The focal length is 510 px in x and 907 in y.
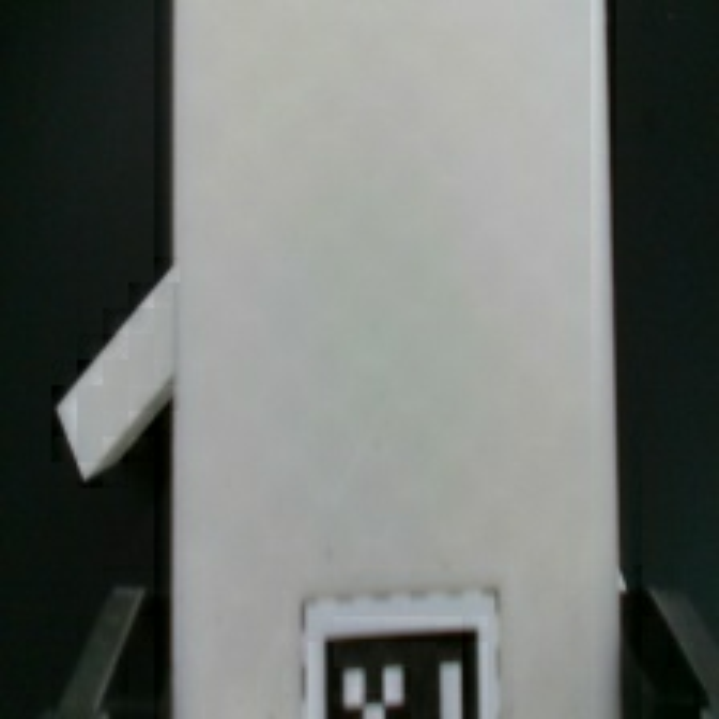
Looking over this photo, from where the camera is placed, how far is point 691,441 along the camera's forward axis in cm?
23.3

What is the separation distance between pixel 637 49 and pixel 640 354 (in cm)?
7.7

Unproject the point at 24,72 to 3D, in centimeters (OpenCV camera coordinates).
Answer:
(-15.4, -7.2, 22.9)

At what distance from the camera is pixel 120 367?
204mm

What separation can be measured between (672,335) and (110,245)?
256 mm

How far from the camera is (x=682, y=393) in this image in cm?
23.2

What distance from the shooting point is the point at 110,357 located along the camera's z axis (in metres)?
0.203

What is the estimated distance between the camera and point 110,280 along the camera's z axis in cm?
23.2

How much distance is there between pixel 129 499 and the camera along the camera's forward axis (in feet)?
0.773

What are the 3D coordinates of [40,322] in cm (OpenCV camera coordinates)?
(-14.9, -0.8, 23.3)

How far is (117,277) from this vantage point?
23.2 cm

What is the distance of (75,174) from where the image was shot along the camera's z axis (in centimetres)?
23.1

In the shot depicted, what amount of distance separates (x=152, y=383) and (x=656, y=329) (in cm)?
22.0

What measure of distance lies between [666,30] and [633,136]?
30 mm

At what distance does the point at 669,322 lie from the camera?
9.10 inches

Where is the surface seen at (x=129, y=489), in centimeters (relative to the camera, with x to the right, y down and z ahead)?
(-10.9, 3.5, 23.5)

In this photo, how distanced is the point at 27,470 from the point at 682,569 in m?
0.304

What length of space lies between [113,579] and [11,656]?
0.178 feet
